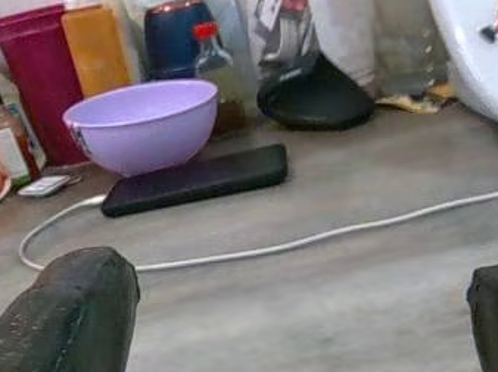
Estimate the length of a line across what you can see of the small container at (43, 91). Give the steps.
Physical span: about 15.2 cm
Edge pixels: (26, 13), (60, 163)
Span in pixels = sqrt((60 - 26)^2 + (163 - 13)^2) = 154 px
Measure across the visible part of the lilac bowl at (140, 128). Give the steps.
Physical span: about 12.0 cm
Edge pixels: (80, 143), (216, 110)
Span in pixels = sqrt((216 - 80)^2 + (143 - 110)^2) = 140 px
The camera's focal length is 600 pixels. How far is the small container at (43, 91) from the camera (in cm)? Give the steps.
Depth = focal length * physical span / span in pixels = 600 * 15.2 / 154 = 59.2 cm
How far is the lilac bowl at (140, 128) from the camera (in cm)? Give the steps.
Depth = focal length * physical span / span in pixels = 600 * 12.0 / 140 = 51.4 cm
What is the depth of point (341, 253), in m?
0.335
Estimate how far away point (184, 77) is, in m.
0.600
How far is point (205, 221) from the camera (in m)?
0.422
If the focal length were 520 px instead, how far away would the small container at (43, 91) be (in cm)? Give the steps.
Depth = focal length * physical span / span in pixels = 520 * 15.2 / 154 = 51.3 cm
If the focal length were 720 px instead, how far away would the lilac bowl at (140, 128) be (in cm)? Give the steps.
Depth = focal length * physical span / span in pixels = 720 * 12.0 / 140 = 61.7 cm
